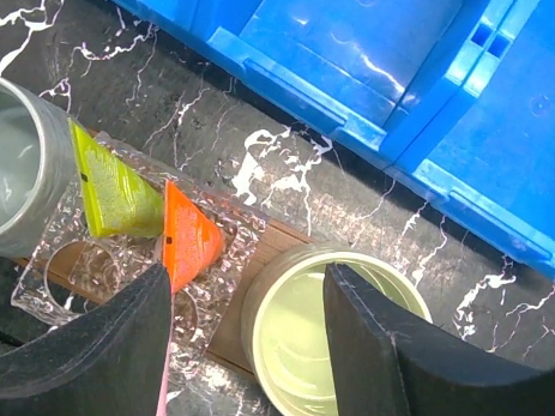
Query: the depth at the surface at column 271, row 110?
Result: about 38.0 cm
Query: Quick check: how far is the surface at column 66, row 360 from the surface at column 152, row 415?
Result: about 4.5 cm
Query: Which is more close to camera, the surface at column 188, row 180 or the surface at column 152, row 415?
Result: the surface at column 152, row 415
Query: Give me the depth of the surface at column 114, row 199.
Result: about 21.5 cm
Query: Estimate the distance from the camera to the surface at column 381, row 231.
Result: about 37.8 cm
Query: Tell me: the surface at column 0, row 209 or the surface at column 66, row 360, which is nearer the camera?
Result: the surface at column 66, row 360
